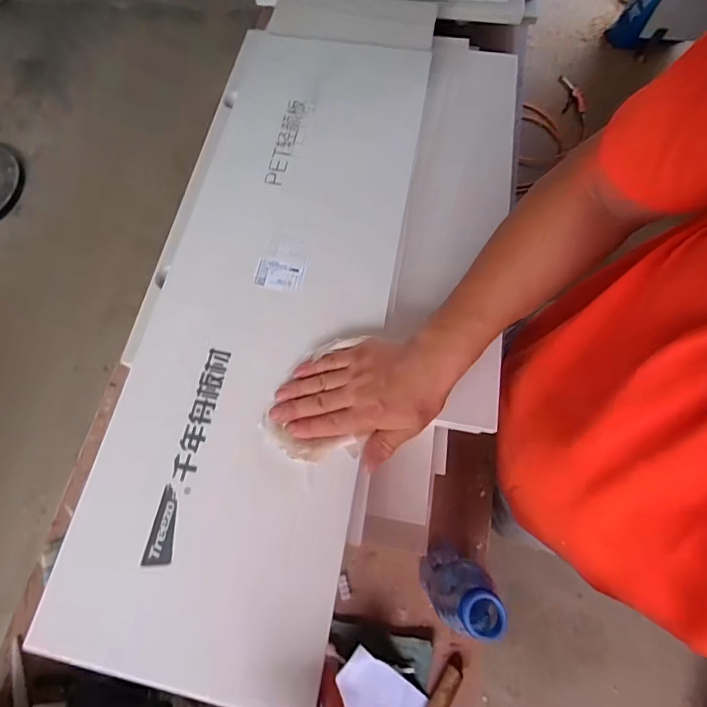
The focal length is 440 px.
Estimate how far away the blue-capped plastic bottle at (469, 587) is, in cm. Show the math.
Edges: (440, 544), (488, 642)
Actual span ≈ 11.8 cm
Span in pixels = √((488 - 440)² + (642 - 544)²) = 109 px
Distance = focal length · actual span / span in pixels = 440 · 11.8 / 109 = 47.6 cm
